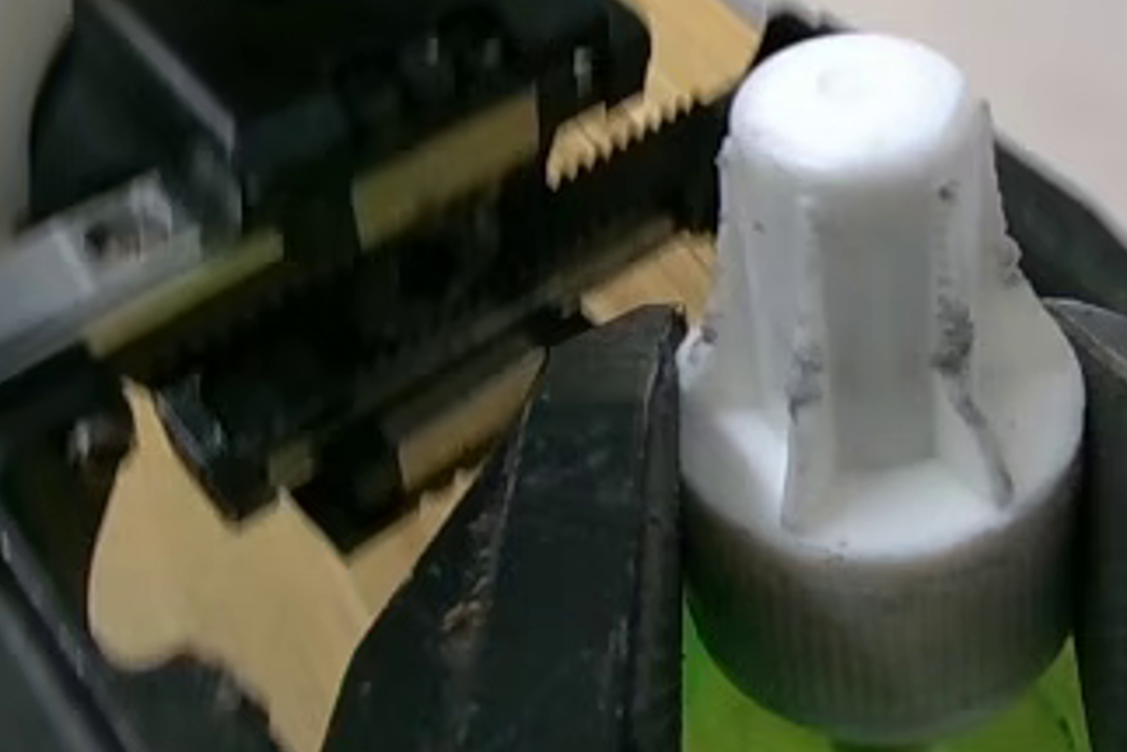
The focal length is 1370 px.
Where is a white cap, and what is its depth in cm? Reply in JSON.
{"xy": [880, 382], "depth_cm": 7.6}
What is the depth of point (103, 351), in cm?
11.1
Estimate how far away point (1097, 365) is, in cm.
8.4
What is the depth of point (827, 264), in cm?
7.3
